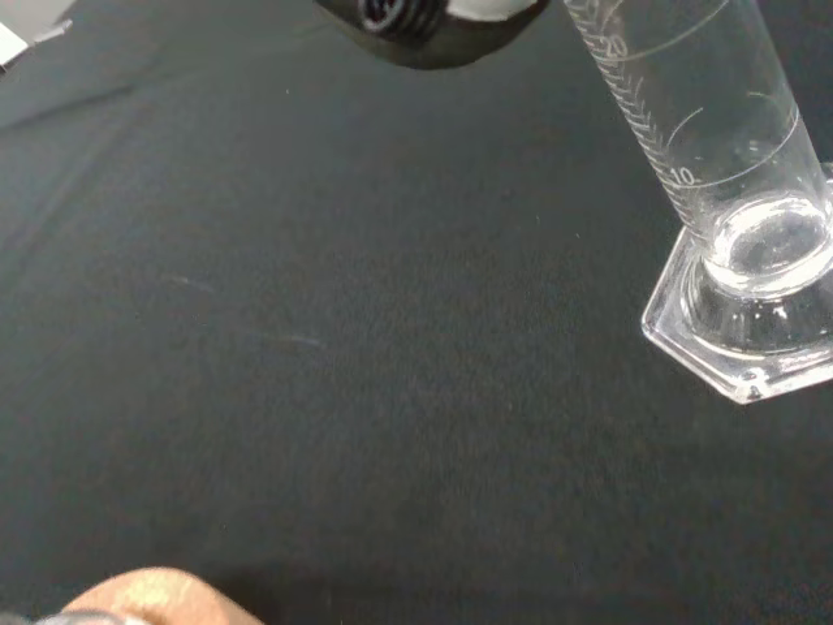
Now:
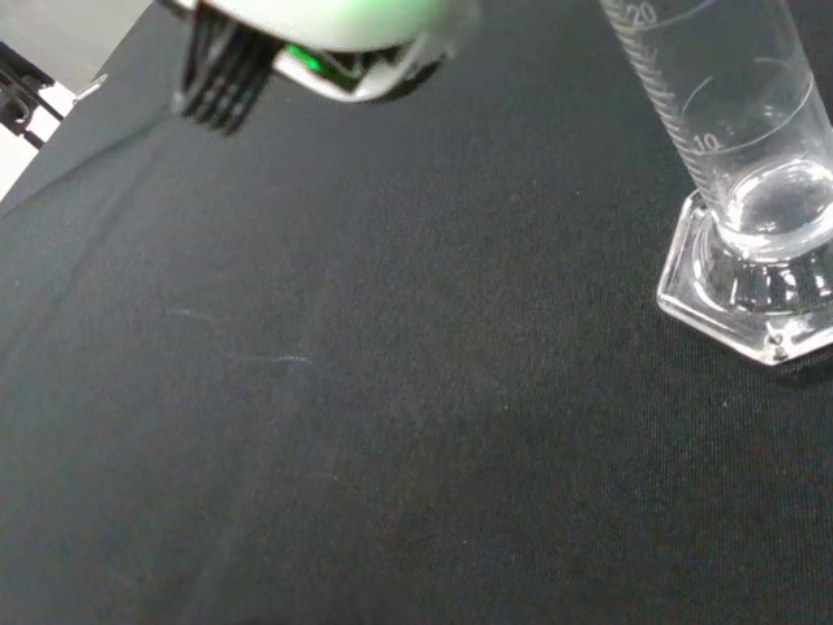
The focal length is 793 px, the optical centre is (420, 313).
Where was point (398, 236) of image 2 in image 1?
[407, 243]
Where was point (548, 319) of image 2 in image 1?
[549, 338]
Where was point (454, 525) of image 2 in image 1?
[463, 498]
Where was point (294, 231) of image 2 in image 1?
[300, 220]
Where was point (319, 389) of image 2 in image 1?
[331, 371]
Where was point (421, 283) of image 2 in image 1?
[430, 289]
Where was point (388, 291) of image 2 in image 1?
[398, 291]
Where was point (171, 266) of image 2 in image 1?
[164, 233]
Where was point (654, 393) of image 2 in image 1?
[638, 410]
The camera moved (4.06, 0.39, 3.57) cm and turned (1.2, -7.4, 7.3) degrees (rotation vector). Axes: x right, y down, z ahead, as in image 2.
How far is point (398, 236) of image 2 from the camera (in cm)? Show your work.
Match in image 1: (407, 243)
Lens distortion: small
Corrected for the turn = (407, 243) rotated by (-1.2, 7.4, -7.3) degrees = (502, 255)
Disparity in x = 502 - 398 = 104 px
Pixels from centre = 502 - 420 = 82 px
Depth = (focal length * move right - pixels from centre * move ahead) / disparity = (793 * 4.06 - 82 * 3.57) / 104 = (3219.58 - 292.74) / 104 = 2926.84 / 104 = 28.1 cm
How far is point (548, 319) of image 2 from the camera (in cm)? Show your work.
Match in image 1: (549, 338)
Lens distortion: small
Corrected for the turn = (549, 338) rotated by (-1.2, 7.4, -7.3) degrees = (660, 332)
Disparity in x = 660 - 548 = 112 px
Pixels from centre = 660 - 420 = 240 px
Depth = (focal length * move right - pixels from centre * move ahead) / disparity = (793 * 4.06 - 240 * 3.57) / 112 = (3219.58 - 856.8) / 112 = 2362.78 / 112 = 21.1 cm
